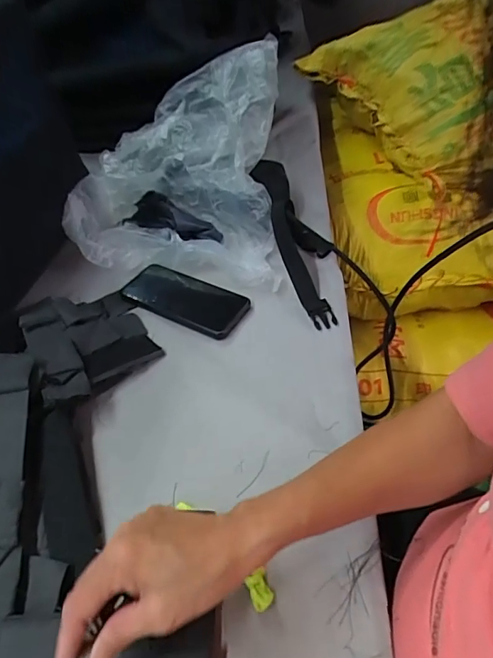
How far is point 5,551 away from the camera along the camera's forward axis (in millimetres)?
376

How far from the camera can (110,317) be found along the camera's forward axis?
584 mm

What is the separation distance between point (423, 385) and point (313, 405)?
588mm

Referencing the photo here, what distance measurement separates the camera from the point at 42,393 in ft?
1.533

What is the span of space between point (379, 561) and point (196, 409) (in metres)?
0.225

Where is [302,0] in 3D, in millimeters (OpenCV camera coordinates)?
(167, -973, 1384)

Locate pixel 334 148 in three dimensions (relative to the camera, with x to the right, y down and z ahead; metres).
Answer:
(0.193, -0.394, 1.023)

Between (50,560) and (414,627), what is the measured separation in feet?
0.938

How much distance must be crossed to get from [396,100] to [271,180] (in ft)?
1.350

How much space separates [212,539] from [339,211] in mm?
721

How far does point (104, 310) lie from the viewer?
1.957 ft

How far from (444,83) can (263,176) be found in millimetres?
455

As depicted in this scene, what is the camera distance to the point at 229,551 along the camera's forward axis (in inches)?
11.76

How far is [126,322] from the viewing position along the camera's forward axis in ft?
1.904

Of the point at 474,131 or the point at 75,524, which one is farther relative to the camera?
the point at 474,131

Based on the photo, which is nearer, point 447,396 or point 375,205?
point 447,396

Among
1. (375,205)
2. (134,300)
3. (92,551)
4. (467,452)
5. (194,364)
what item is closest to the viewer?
(467,452)

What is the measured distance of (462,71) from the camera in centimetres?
83.5

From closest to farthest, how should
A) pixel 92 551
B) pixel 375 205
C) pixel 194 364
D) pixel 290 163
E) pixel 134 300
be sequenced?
pixel 92 551, pixel 194 364, pixel 134 300, pixel 290 163, pixel 375 205

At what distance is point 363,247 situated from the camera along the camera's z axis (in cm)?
89.5

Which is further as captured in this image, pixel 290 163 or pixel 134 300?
pixel 290 163

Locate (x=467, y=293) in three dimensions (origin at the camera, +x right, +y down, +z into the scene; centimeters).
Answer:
(44.4, -7.1, 93.8)

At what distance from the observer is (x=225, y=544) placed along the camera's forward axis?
0.301 m
